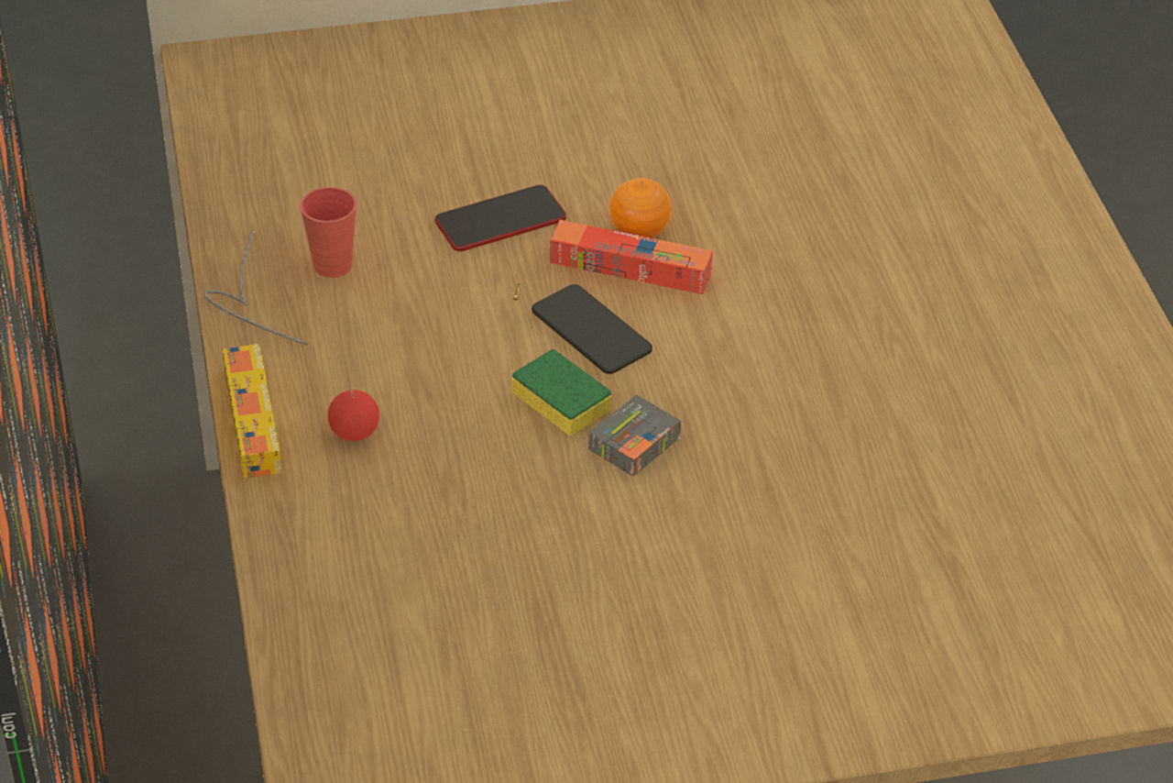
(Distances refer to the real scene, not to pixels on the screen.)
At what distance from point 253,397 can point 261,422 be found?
0.142 ft

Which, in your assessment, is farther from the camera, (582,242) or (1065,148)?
(1065,148)

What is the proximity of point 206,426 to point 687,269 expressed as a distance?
3.831ft

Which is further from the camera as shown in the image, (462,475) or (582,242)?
(582,242)

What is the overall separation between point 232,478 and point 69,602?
1.496 feet

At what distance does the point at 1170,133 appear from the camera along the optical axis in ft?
15.589

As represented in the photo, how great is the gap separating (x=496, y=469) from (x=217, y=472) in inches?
49.60

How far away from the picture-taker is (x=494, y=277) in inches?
124.23

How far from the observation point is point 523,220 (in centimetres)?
322.4

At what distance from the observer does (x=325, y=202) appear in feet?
10.291

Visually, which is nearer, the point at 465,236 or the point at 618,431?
the point at 618,431

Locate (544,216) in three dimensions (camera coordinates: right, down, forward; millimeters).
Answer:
(-53, -222, 3230)

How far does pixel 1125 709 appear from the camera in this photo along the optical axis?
266.0cm

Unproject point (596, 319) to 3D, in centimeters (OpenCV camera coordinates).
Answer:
(1.2, -8.8, 308.8)

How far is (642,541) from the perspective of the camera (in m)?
2.829

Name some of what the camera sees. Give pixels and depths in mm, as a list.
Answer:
- box [630,257]: 3129 mm
- sponge [562,391]: 2959 mm

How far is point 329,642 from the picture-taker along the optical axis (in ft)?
8.909

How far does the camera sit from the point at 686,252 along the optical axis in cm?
313.5
